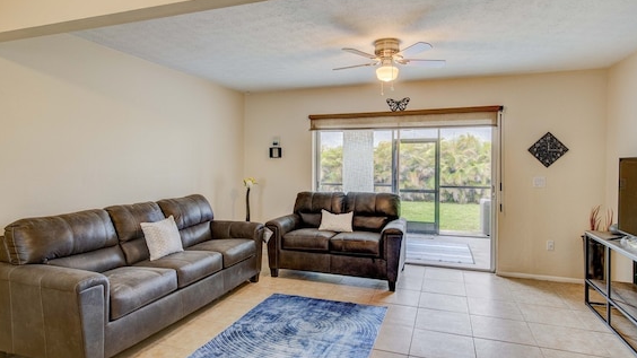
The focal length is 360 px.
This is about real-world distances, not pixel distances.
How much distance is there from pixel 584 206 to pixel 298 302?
11.7 ft

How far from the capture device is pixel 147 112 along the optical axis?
400 cm

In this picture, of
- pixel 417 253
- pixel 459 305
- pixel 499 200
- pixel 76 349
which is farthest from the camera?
pixel 417 253

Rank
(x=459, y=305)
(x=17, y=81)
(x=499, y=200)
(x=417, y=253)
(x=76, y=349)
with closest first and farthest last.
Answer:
(x=76, y=349) → (x=17, y=81) → (x=459, y=305) → (x=499, y=200) → (x=417, y=253)

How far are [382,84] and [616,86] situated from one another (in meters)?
2.58

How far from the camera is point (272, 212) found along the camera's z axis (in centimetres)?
570

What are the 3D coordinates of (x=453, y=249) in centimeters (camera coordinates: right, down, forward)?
(221, 114, 587)

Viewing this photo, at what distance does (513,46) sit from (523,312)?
2538mm

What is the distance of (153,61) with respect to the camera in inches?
157

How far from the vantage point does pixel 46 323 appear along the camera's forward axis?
2326mm

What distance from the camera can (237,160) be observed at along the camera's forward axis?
5.72 m

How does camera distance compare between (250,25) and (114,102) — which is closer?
(250,25)

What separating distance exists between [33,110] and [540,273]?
18.3 feet

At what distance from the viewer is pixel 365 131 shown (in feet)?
17.1

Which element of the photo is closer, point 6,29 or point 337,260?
point 6,29

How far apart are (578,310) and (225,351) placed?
3.31 metres

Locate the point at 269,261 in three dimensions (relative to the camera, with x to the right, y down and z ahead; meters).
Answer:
(-0.61, 1.02, 4.45)

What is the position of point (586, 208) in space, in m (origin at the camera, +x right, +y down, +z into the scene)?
(3.21, 0.35, 4.27)

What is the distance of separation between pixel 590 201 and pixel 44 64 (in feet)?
19.0

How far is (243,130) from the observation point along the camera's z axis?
5.83 meters

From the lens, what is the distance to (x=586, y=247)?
353 cm

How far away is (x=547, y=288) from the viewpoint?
4094mm

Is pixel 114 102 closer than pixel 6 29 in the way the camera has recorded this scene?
No
